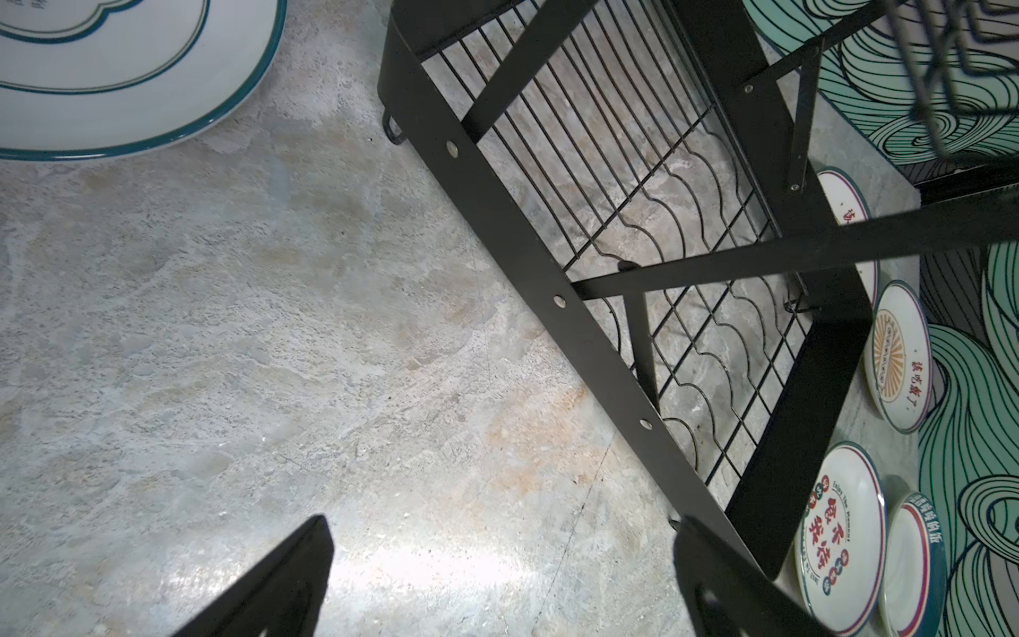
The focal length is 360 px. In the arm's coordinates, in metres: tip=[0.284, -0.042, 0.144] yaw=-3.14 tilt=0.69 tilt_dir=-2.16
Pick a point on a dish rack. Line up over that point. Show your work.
Dish rack: pixel (599, 127)
Spot straight below the gripper: (404, 435)
Error right in the image ≈ 0.151 m
Error up in the image ≈ 0.220 m
Image right, in the arm's axes = (cos(yaw), sin(yaw)) = (cos(-3.14), sin(-3.14)) = (-1.000, -0.002)
Image up, in the arm's axes = (-sin(yaw), cos(yaw)) = (0.002, -1.000)
Move = error right × image right + error up × image up = 0.151 × (-1.000, -0.002) + 0.220 × (0.002, -1.000) = (-0.151, -0.220) m
New position = tip + move = (0.284, -0.042) + (-0.151, -0.220) = (0.133, -0.262) m
Distance to move = √((-0.151)² + (-0.220)²) = 0.267 m
Lined up before the move (within 0.02 m)? 0.267 ≥ 0.02, so no
